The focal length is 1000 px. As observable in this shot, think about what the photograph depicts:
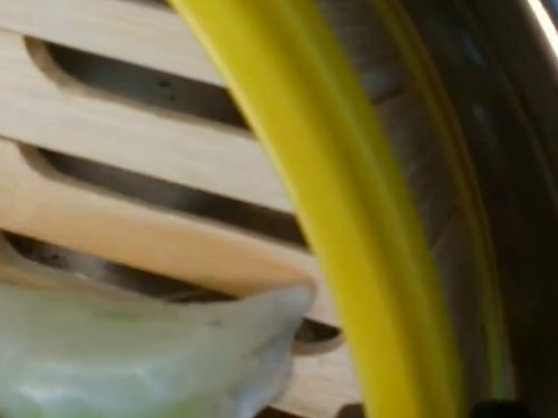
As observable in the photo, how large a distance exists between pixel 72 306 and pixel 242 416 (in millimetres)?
27

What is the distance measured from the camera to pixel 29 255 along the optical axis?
0.473ft

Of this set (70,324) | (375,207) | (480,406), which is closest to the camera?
(375,207)

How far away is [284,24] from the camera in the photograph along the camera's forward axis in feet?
0.281

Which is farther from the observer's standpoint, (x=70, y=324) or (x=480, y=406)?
(x=70, y=324)

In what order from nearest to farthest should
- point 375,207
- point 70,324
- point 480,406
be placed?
point 375,207 → point 480,406 → point 70,324

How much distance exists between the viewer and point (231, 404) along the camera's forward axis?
13.1 centimetres

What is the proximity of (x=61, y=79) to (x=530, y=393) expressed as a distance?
7.2cm

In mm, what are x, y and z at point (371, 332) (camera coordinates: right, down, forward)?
(8, 11, 89)

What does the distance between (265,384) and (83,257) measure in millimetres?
31

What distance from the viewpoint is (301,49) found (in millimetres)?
86

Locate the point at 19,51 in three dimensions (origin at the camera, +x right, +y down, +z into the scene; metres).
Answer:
(-0.033, -0.020, 0.133)

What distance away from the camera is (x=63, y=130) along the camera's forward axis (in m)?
0.134

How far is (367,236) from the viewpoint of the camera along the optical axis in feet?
0.285

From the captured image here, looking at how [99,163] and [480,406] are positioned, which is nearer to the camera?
[480,406]

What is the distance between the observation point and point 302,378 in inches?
5.20

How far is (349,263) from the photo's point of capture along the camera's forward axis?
0.087 metres

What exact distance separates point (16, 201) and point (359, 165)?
68 millimetres

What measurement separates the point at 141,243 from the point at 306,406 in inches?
1.21

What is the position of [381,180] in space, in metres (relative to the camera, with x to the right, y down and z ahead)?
(0.009, -0.003, 0.088)

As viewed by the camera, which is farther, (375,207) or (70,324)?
(70,324)

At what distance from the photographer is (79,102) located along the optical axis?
0.132 meters
